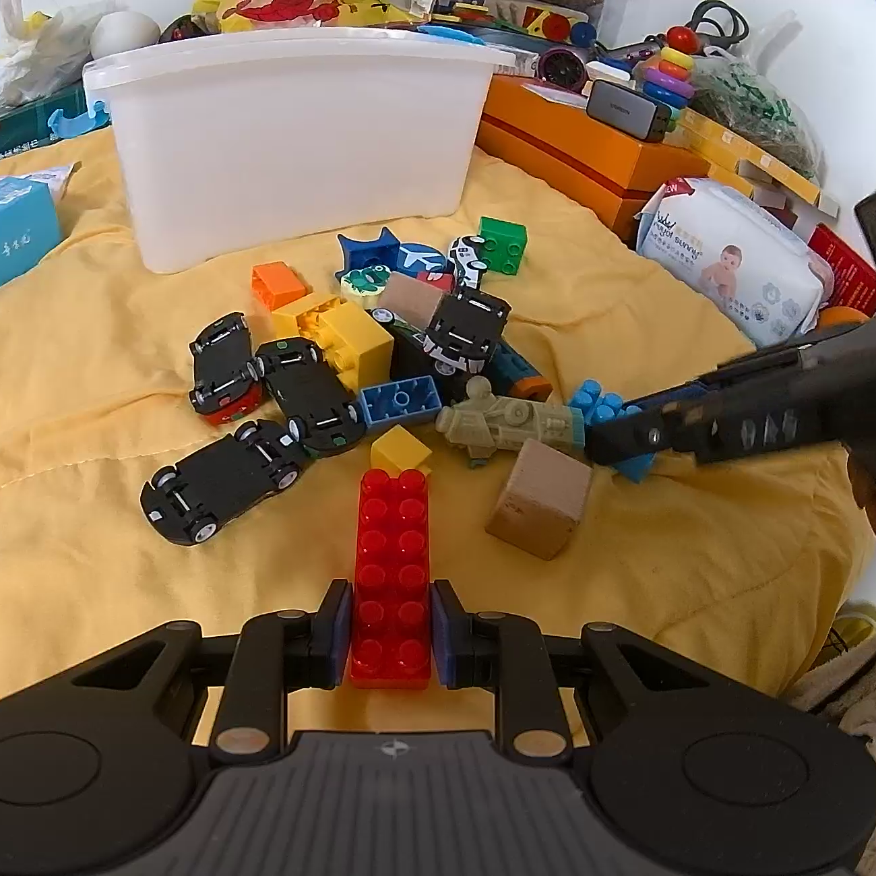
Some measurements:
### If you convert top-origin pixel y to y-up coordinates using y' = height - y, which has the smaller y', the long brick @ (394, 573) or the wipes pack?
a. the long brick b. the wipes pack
a

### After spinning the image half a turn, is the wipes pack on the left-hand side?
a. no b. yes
b

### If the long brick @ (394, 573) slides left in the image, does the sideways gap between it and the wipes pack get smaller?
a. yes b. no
b

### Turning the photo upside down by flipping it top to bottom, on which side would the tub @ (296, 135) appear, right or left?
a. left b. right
a

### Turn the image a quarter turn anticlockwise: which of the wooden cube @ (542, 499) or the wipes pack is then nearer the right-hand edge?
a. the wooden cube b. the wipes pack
a

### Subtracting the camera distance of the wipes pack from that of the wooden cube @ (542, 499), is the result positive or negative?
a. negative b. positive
a

